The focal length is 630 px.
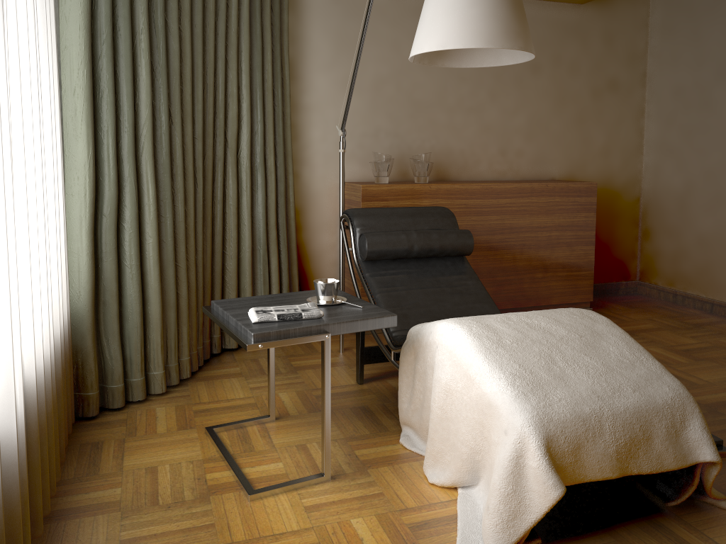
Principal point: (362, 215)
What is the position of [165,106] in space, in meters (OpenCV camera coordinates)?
(-0.86, -0.48, 2.74)

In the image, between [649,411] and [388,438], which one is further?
[388,438]

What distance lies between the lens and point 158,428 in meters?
2.44

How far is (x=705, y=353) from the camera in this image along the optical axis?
3.40 metres

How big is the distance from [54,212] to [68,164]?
0.45 metres

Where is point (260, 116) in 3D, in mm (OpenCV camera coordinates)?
(-561, -544, 3432)

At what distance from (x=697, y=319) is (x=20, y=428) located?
404 centimetres

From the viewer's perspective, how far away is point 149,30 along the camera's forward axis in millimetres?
2694

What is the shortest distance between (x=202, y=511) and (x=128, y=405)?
3.13ft

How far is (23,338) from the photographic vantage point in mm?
1618

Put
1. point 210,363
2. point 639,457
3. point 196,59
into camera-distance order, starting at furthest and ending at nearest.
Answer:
point 210,363 > point 196,59 > point 639,457

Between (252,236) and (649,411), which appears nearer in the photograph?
(649,411)

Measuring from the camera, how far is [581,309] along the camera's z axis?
7.38ft

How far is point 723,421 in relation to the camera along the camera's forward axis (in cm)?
253

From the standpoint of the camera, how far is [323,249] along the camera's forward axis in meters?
4.06

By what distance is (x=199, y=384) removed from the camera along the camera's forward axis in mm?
2915

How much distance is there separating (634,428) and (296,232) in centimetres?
259

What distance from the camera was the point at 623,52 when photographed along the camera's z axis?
4.70m

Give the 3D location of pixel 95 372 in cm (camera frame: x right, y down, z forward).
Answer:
(-107, 63, 250)

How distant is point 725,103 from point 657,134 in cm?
60

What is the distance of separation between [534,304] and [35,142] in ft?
10.5

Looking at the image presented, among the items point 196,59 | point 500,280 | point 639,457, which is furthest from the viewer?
point 500,280

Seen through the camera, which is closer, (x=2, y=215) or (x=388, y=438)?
(x=2, y=215)
